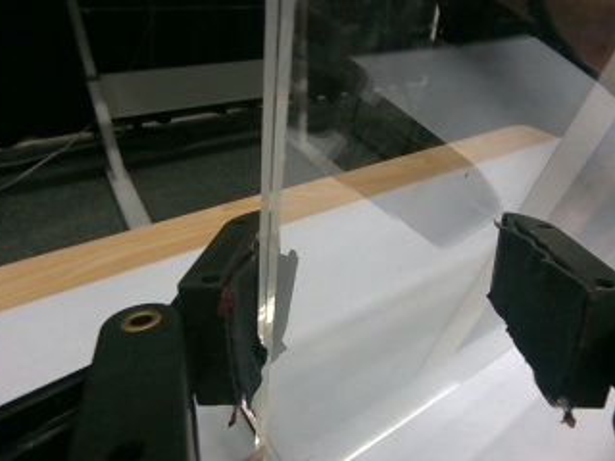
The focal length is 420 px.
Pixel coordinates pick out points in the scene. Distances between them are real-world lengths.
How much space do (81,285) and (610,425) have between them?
340 millimetres

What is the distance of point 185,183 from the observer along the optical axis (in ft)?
5.394

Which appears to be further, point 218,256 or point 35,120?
point 35,120

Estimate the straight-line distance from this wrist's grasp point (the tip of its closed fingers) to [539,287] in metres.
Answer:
0.040

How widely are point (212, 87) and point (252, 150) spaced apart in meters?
0.318

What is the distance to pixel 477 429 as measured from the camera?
202mm

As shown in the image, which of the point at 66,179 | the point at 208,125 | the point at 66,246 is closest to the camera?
the point at 66,246

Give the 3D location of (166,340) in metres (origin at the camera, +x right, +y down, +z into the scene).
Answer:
(-0.021, 0.016, 0.063)

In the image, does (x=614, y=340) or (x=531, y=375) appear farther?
(x=531, y=375)

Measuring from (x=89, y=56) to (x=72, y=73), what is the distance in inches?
17.80

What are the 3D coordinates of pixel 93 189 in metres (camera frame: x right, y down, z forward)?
(-0.776, -0.151, 1.597)

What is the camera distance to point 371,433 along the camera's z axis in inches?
7.81

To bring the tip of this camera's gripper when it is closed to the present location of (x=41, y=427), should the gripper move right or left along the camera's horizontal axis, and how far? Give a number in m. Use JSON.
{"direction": "left", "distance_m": 0.058}

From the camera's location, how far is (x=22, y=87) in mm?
1706

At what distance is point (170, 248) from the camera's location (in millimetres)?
347

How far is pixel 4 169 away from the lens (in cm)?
170.4

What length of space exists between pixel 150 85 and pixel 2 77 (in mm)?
574

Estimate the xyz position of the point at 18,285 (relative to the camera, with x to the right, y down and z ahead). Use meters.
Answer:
(-0.200, 0.038, 0.310)

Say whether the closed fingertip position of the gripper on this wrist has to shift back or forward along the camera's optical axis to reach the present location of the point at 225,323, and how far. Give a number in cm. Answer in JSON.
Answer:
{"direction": "back", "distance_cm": 3.8}

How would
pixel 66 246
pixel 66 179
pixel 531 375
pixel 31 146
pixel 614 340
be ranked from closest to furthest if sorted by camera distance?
pixel 614 340 → pixel 531 375 → pixel 66 246 → pixel 66 179 → pixel 31 146

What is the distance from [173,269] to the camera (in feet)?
0.988

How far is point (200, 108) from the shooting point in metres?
2.081

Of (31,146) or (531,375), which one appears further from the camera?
(31,146)

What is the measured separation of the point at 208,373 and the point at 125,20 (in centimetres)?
169.7

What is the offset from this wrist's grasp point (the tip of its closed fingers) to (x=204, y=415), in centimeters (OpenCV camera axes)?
(-7.1, 9.0, 10.1)

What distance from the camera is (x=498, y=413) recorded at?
8.21 inches

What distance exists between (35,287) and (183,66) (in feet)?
4.928
